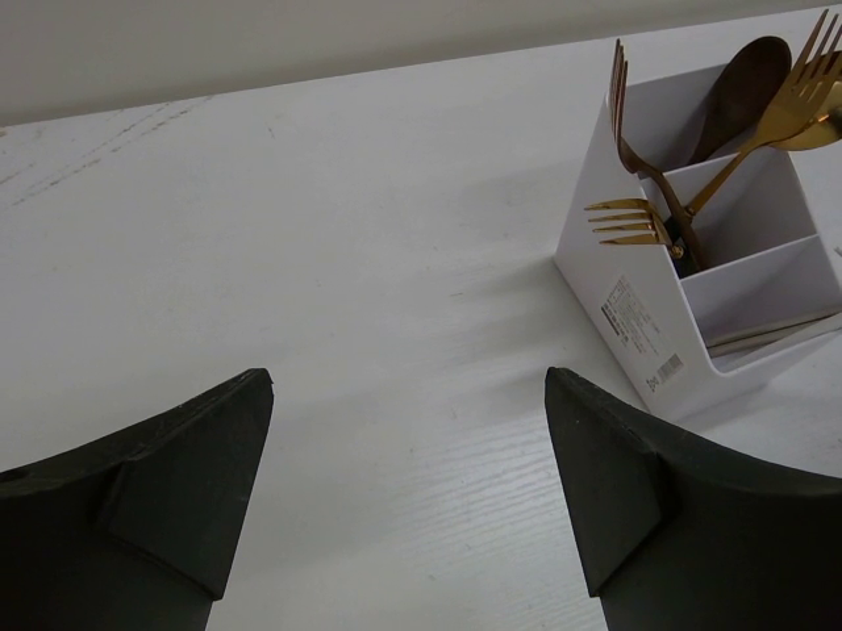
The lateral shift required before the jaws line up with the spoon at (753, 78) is 18 centimeters right.
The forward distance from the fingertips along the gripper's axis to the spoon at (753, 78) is 19 centimeters.
